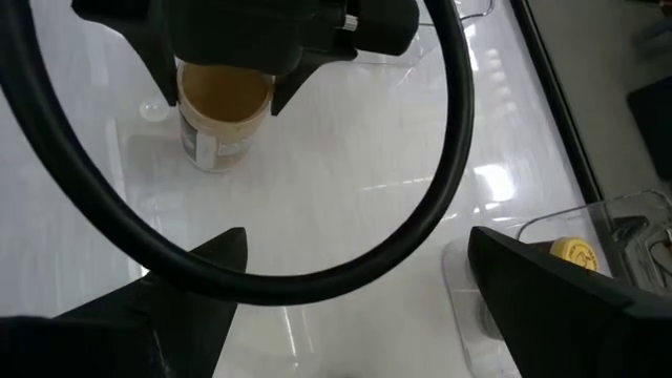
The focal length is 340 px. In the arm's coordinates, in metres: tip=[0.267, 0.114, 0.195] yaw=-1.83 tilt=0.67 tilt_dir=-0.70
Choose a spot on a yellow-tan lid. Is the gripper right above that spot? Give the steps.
Yellow-tan lid: pixel (570, 248)
Where the gripper would land: (270, 260)
Offset right in the image ~ 0.243 m
Offset up in the image ~ 0.010 m
Image right, in the arm's axes = (cos(yaw), sin(yaw)) = (cos(-1.83), sin(-1.83)) = (-0.256, -0.967)
Image up, in the arm's axes = (-sin(yaw), cos(yaw)) = (0.967, -0.256)
Move = offset right * image right + offset up * image up = 0.243 * (-0.256, -0.967) + 0.010 * (0.967, -0.256) = (-0.053, -0.238) m
Target = tip + move = (0.267, 0.114) + (-0.053, -0.238) = (0.214, -0.124) m
Length of the move = sqrt((-0.053)**2 + (-0.238)**2) = 0.244 m
Lined up (within 0.02 m)? 0.244 >= 0.02, so no
